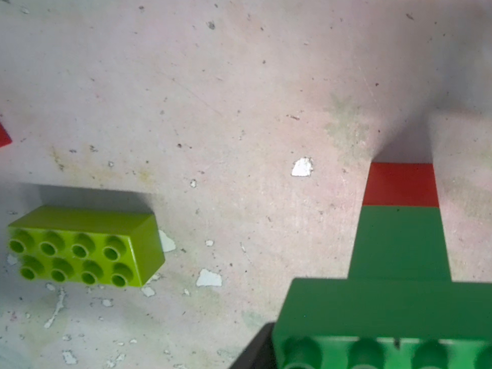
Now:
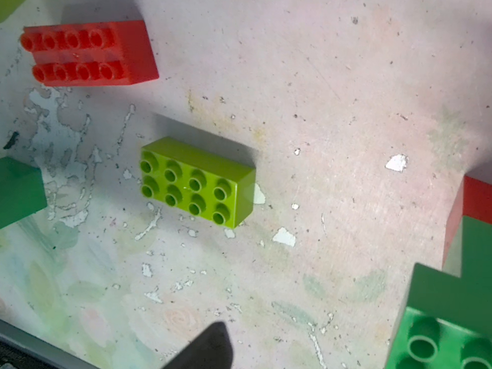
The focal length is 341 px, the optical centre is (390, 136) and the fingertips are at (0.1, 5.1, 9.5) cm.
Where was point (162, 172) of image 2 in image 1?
[38, 247]
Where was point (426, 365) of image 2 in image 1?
out of view
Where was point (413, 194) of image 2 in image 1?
[328, 195]
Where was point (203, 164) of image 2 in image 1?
[86, 225]
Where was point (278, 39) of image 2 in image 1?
[133, 65]
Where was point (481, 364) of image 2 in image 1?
out of view
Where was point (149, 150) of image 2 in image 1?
[18, 227]
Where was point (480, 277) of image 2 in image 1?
[373, 270]
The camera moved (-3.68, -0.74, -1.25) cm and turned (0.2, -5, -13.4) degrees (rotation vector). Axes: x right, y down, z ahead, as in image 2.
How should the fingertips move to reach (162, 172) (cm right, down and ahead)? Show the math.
Match in image 1: (38, 247)
Lens distortion: small
Without the rotation = (38, 247) rotated by (-0.2, 5, 13.4) degrees = (80, 165)
Parallax in x = 80 − 162 = -82 px
Pixels from centre = 80 − 390 = -310 px
Depth = (focal length × move right − pixels from centre × move ahead) ÷ parallax = (341 × (-3.68) − (-310) × (-1.25)) ÷ (-82) = (-1254.88 − 387.5) ÷ (-82) = -1642.38 ÷ (-82) = 20.0 cm
Right of the camera ≈ -13.4 cm
Down from the camera ≈ 1.9 cm
From the fingertips = (right, down, depth) − fingertips = (-13.4, 1.9, 20.0) − (0.1, 5.1, 9.5) = (-13.5, -3.2, 10.5) cm
Between the fingers? no
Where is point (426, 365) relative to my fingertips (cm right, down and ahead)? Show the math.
Match in image 1: out of view, so can't triangulate
Depth by eye ≈ 10.4 cm
Right of the camera ≈ 1.1 cm
Down from the camera ≈ 6.5 cm
From the fingertips = (right, down, depth) − fingertips = (1.1, 6.5, 10.4) − (0.1, 5.1, 9.5) = (1.0, 1.4, 0.9) cm
Between the fingers? maybe
